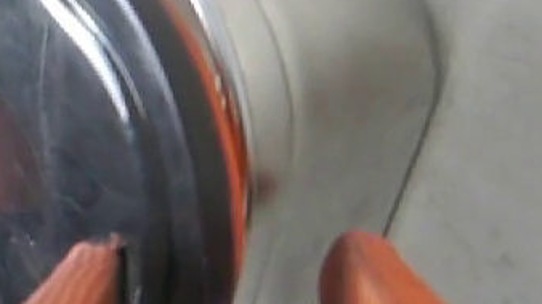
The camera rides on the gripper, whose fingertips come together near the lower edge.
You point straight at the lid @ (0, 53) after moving 4 cm left and 3 cm up.
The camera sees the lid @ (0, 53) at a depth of 14 cm.
